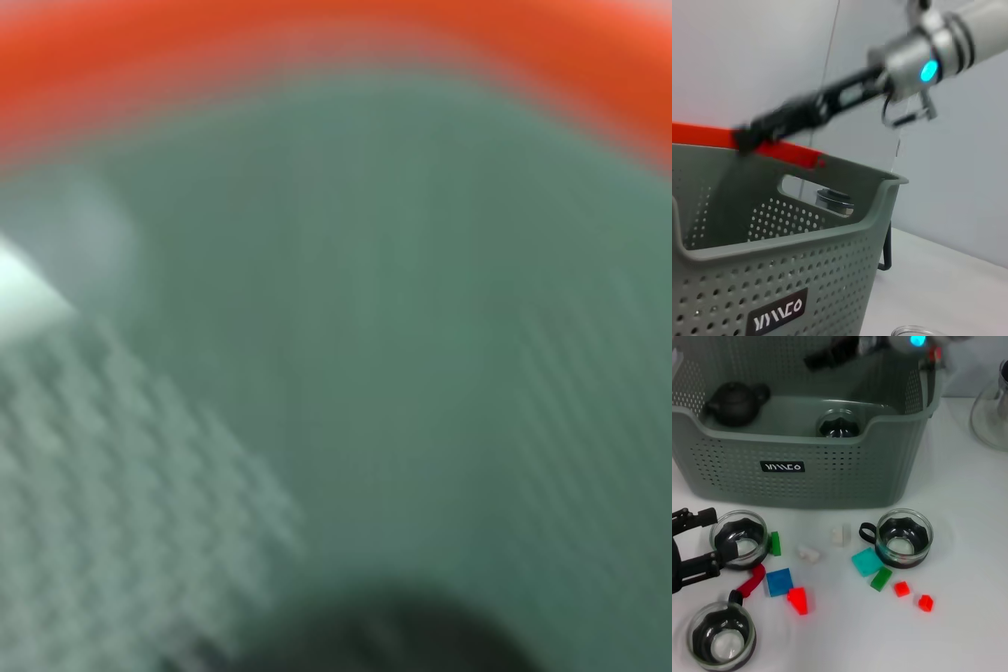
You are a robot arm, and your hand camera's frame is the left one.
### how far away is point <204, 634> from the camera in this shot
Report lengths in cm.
42.9

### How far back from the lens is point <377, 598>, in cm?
44.3

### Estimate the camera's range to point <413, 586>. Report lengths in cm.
44.3

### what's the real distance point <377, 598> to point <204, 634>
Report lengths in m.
0.044

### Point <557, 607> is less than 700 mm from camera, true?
Yes.

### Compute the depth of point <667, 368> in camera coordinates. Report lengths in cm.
36.2

